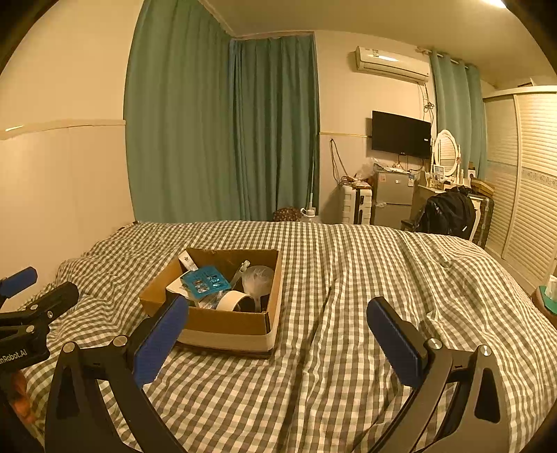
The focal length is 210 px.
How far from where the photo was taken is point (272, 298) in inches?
12.14

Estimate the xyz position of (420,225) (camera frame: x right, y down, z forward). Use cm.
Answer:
(95.6, -5.3, 121.6)

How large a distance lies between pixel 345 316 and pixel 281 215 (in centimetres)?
207.8

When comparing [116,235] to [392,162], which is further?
[392,162]

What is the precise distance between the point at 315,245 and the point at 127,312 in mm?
529

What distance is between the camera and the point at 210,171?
1.720 m

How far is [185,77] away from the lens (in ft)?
3.696

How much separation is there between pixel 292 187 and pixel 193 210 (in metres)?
1.272

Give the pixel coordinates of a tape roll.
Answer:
(234, 301)

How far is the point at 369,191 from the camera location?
177.7 cm

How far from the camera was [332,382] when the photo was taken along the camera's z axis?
0.796 ft

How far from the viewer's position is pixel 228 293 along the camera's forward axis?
34.6 cm

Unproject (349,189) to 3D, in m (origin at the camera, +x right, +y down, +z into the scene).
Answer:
(0.636, -0.396, 1.817)

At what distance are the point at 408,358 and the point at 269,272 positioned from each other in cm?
34.6

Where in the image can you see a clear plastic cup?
(257, 279)

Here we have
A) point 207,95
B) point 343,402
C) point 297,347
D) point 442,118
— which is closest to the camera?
point 343,402

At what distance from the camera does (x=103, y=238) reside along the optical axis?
64.7 centimetres

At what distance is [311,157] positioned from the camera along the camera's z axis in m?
2.253

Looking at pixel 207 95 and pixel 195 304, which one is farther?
pixel 207 95
